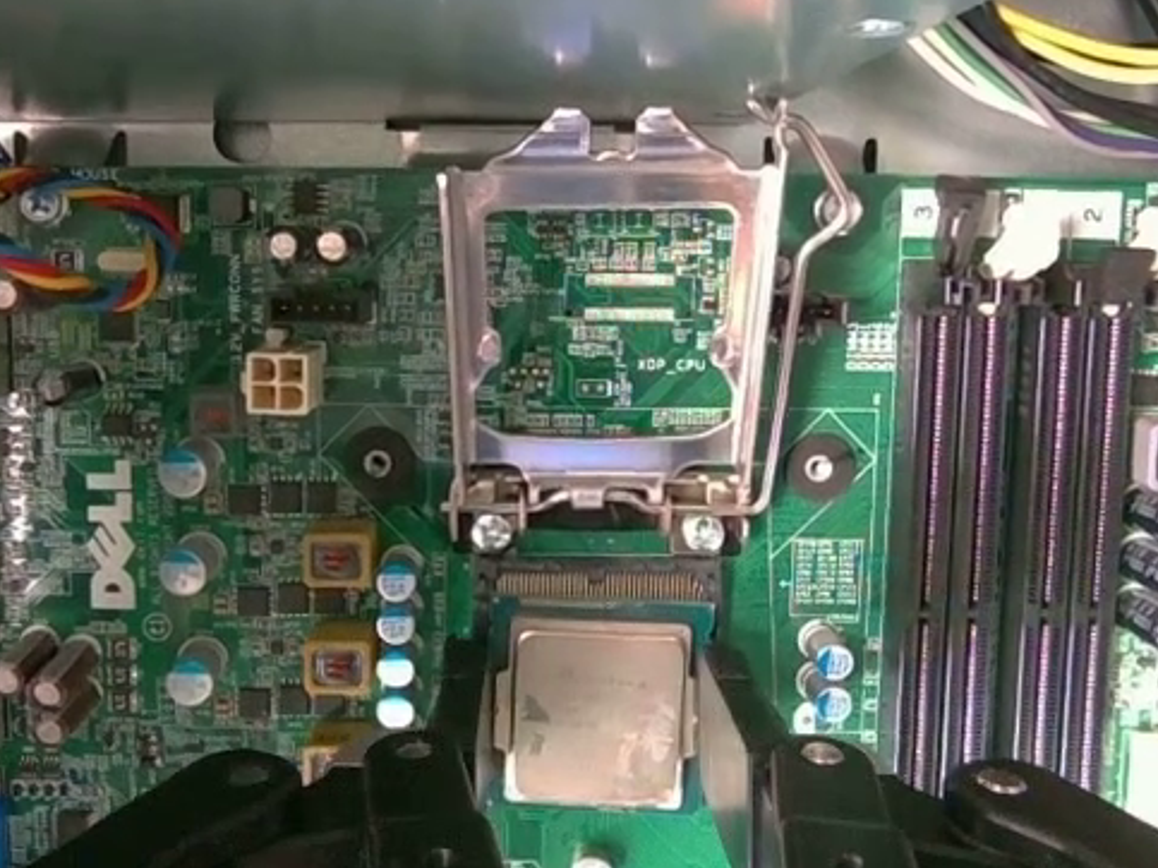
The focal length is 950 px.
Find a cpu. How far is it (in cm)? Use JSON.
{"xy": [598, 715], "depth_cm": 15.6}
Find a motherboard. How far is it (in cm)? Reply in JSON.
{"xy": [236, 454], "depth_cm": 16.0}
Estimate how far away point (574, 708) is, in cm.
15.6
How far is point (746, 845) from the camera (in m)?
0.113
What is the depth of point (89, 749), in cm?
16.5
